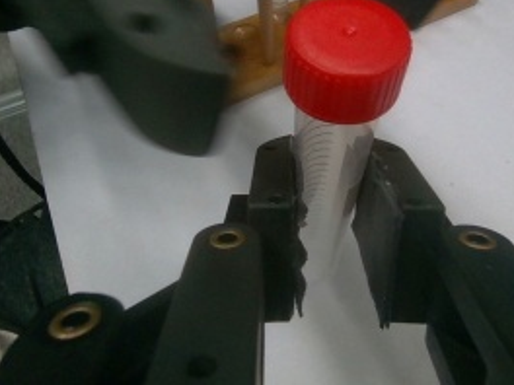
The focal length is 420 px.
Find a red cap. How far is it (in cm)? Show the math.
Pixel: (347, 43)
Edges: (285, 59), (407, 59)
Span in pixels = 407 - 285 = 122 px
Real span ≈ 1.6 cm
Depth = focal length × real span / span in pixels = 420 × 1.6 / 122 = 5.5 cm
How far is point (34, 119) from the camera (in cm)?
29.8
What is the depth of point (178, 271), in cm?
22.7
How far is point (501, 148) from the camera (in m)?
0.269
